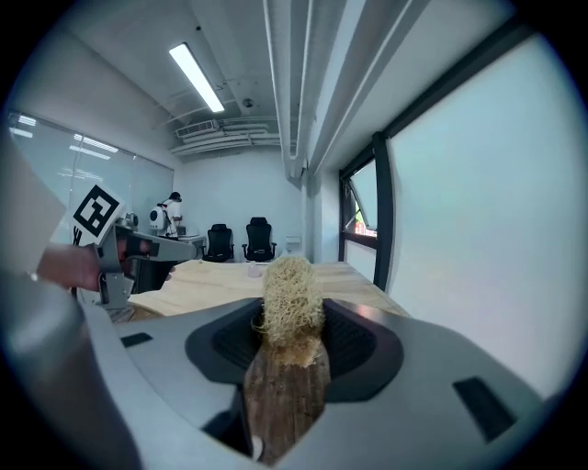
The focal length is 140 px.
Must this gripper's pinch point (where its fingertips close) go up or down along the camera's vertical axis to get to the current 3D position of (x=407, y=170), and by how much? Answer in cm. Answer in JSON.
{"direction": "up", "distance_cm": 45.7}

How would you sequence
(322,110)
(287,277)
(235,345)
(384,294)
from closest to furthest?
(235,345) → (287,277) → (384,294) → (322,110)

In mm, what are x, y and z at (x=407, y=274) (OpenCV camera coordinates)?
(767, 297, 764)

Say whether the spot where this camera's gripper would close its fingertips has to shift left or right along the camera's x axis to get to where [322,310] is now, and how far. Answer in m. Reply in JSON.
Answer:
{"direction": "right", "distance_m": 0.029}

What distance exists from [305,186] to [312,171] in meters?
0.329

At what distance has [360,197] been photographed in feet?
5.619

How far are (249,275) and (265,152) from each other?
2.886 metres

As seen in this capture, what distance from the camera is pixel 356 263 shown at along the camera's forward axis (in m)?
1.507

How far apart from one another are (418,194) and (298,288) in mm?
971

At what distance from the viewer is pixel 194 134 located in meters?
2.051

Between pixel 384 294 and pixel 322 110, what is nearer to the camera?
pixel 384 294

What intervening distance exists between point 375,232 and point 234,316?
1785mm

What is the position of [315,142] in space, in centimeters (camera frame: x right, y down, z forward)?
(26.1, -110.1, 153.5)

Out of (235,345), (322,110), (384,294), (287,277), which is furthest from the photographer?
(322,110)

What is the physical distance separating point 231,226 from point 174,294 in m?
2.500

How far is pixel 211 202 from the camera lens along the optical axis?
9.254 feet

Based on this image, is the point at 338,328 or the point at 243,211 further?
the point at 243,211

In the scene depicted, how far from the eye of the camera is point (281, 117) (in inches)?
40.74

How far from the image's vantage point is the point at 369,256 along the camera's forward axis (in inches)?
48.50

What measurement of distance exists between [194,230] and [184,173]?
1487mm

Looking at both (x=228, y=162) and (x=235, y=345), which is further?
(x=228, y=162)

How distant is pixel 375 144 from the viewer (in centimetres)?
91.3

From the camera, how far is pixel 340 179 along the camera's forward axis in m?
1.792

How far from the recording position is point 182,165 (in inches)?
108.09

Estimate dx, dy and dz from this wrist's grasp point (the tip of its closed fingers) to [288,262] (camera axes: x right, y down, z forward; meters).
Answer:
(0.001, -0.025, 0.015)

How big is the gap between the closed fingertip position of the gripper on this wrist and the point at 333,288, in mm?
616

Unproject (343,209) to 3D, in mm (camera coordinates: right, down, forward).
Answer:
(658, -294, 1804)
